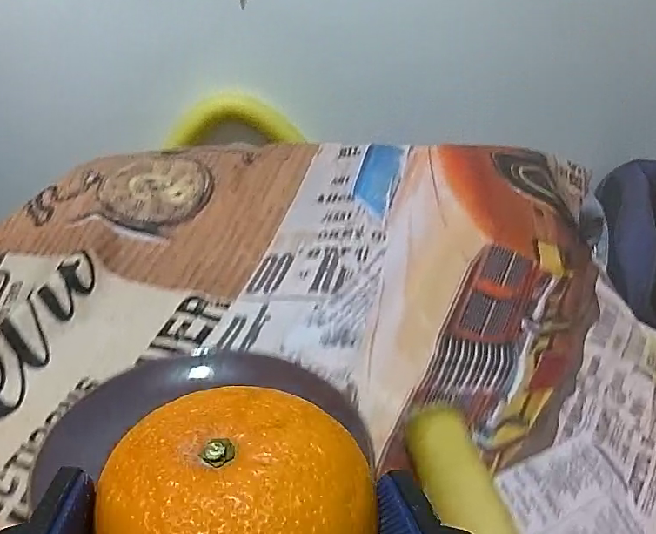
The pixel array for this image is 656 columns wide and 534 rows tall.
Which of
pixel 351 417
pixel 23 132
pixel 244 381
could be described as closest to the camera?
pixel 351 417

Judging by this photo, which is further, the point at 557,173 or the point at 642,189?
the point at 642,189

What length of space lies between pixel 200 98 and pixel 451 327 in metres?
1.10

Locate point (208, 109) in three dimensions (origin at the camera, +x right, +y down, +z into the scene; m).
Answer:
(-0.282, -0.396, 1.276)

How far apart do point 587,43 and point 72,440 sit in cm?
142.2

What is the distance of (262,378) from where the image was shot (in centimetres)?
33.7

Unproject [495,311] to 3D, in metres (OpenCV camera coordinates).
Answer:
(0.130, 0.031, 0.401)

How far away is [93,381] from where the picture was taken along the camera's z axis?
35.8cm

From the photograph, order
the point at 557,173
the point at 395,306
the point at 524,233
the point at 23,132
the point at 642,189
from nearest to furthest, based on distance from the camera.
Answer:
1. the point at 395,306
2. the point at 524,233
3. the point at 557,173
4. the point at 642,189
5. the point at 23,132

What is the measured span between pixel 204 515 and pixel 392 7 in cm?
129.7

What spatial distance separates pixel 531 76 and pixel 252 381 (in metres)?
1.22

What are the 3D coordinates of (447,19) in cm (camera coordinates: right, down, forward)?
(30.8, -60.1, 119.4)

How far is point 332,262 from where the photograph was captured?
464 millimetres

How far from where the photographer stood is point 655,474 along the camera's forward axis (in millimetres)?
264

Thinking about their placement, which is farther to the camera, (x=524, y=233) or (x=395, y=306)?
(x=524, y=233)

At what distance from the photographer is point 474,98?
1.29 m

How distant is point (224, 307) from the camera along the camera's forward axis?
1.427ft

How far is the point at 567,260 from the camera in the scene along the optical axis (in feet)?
1.51

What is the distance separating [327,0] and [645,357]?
1091mm

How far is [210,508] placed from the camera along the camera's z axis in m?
0.09

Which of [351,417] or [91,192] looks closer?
[351,417]

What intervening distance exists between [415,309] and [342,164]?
0.26 meters

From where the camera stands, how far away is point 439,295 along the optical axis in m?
0.41
